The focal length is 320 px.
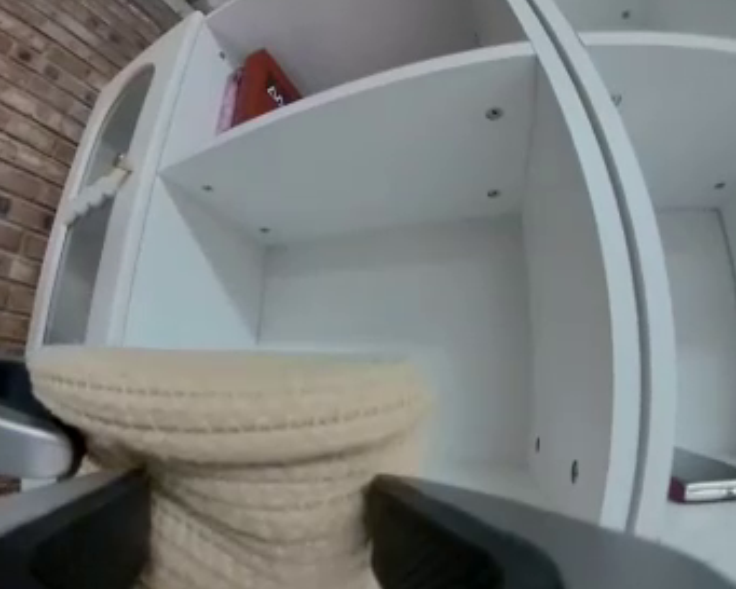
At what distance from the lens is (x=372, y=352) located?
1.451 ft

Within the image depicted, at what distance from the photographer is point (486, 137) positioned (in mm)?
301

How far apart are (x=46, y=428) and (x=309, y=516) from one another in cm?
10.9

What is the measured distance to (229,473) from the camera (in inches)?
2.74

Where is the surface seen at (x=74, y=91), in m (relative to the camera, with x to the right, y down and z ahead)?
(-0.643, -0.510, 0.498)

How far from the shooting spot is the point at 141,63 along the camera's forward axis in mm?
414

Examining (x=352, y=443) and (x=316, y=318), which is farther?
(x=316, y=318)

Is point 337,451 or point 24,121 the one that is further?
point 24,121

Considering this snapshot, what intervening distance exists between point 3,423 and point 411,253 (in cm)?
45.2

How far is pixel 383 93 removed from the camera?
9.96 inches

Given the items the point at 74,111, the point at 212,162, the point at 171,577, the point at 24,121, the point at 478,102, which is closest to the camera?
the point at 171,577

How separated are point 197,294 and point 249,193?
0.483 ft

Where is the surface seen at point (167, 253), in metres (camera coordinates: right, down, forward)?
(-0.231, -0.053, 0.332)

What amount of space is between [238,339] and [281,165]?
0.26 m

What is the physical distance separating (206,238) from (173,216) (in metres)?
0.06

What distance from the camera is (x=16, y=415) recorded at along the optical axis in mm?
74

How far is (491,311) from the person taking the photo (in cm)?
41.0

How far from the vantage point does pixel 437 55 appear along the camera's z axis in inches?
19.83

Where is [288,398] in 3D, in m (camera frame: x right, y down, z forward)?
(-0.019, 0.026, 0.076)

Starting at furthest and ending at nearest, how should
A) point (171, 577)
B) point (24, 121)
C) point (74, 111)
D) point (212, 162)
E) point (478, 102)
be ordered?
1. point (74, 111)
2. point (24, 121)
3. point (212, 162)
4. point (478, 102)
5. point (171, 577)

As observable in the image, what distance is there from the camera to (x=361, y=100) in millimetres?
258

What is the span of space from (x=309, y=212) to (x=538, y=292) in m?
0.29
